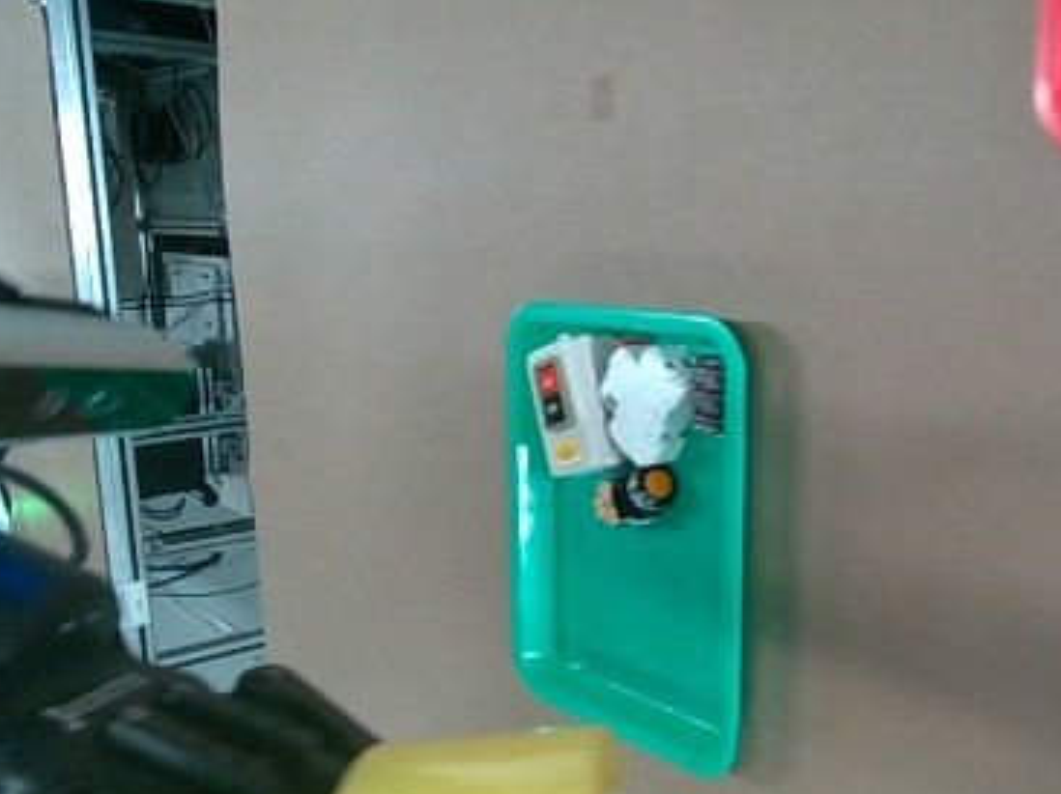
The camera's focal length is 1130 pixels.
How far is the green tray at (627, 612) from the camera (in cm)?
87.0
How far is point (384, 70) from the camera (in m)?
1.040
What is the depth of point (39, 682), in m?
0.259
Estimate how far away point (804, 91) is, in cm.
69.7
